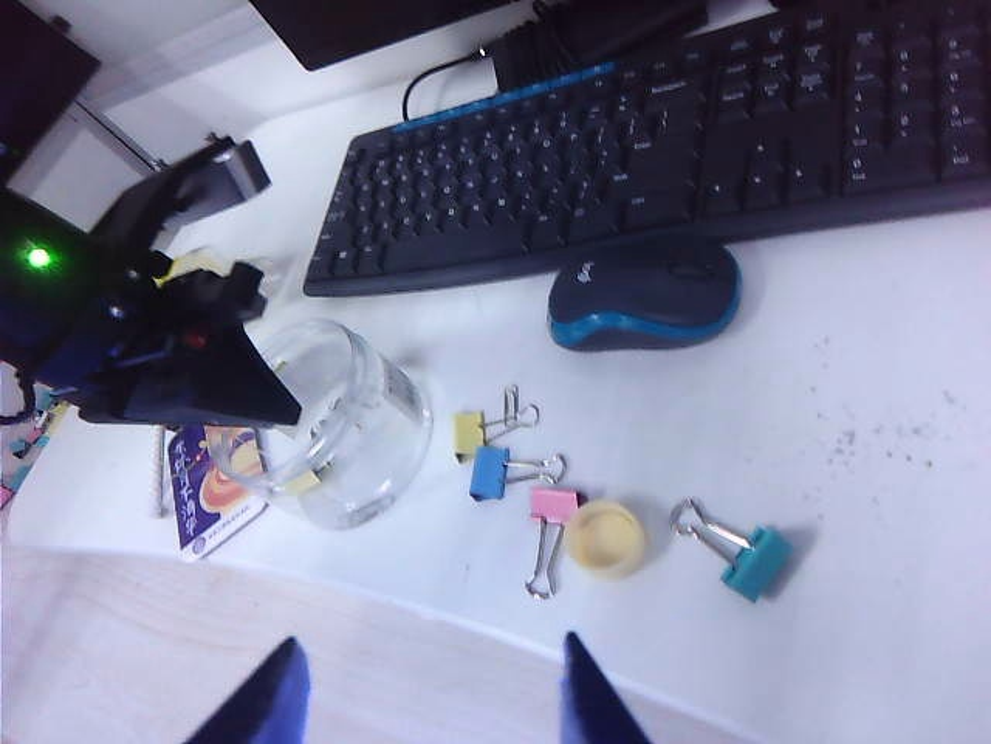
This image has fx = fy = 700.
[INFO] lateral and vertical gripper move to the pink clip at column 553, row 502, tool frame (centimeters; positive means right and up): 2.8, -13.8
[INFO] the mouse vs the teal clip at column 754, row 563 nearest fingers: teal clip
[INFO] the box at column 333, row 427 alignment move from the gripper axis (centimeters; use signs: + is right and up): -8.0, -12.5
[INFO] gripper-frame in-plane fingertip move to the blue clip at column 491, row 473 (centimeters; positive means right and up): -0.2, -14.6
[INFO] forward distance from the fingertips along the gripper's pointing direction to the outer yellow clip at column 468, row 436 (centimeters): 23.5
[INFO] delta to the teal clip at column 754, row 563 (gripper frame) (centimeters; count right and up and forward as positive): 9.9, -11.6, 12.5
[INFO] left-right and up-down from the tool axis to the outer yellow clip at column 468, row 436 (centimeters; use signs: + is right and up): -1.5, -14.2
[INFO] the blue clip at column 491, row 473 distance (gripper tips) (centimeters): 25.5
